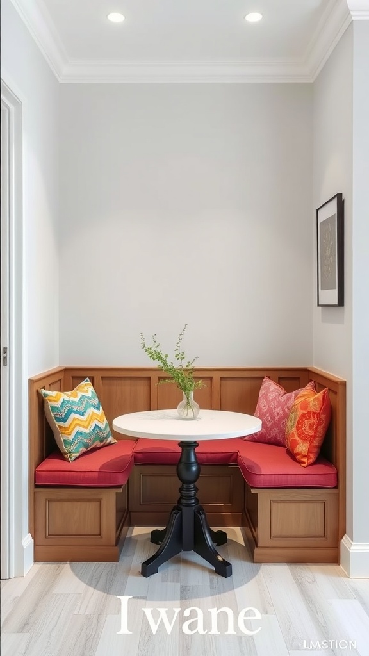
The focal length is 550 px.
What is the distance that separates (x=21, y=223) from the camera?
285cm

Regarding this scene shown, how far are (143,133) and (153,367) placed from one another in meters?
1.56

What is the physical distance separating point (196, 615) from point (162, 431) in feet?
2.64

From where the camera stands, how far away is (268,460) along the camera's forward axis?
3.04 metres

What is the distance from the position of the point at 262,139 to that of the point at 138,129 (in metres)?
0.83

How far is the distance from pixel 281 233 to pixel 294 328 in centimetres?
65

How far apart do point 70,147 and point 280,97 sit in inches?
56.5

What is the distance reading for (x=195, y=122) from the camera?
146 inches

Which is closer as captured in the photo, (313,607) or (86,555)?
(313,607)

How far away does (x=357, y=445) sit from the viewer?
9.23ft

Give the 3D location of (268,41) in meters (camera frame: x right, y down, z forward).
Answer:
(0.51, -1.74, 3.37)

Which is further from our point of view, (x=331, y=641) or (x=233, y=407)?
(x=233, y=407)

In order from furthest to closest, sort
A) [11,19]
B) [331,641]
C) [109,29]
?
[109,29] > [11,19] > [331,641]

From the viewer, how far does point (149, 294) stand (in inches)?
146

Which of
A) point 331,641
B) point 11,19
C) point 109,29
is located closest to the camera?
point 331,641

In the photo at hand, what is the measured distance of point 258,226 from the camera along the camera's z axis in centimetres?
371

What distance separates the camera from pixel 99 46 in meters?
3.41

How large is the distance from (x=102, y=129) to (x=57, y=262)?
94cm

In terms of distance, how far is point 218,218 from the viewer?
3.70 m

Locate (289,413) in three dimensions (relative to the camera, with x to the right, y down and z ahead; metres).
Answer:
(0.62, 0.50, 3.24)

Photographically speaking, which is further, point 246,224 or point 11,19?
point 246,224

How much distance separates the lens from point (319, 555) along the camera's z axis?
2943mm

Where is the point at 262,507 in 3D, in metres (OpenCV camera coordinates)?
(0.41, 0.95, 2.93)
